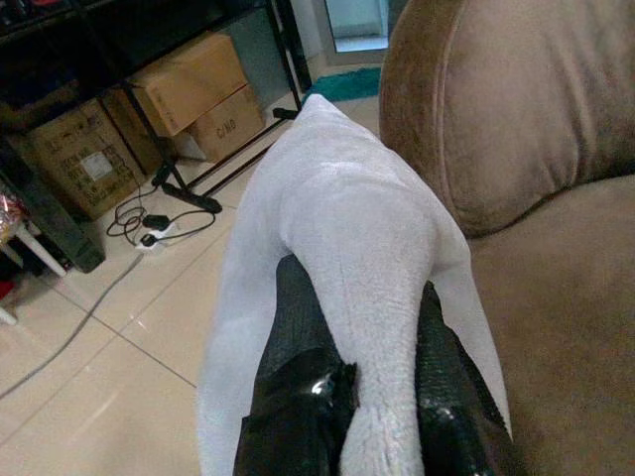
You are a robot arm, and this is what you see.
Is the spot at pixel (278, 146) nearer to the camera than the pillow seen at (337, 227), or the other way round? The closer one is the pillow seen at (337, 227).
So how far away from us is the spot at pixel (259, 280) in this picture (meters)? It's roughly 0.111 m from the lens.
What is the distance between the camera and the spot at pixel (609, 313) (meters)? Somewhere near 0.355 m.
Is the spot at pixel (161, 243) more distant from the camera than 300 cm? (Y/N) N
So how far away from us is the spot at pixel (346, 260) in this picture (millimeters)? 63 mm from the camera.
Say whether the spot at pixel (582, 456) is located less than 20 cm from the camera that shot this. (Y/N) N
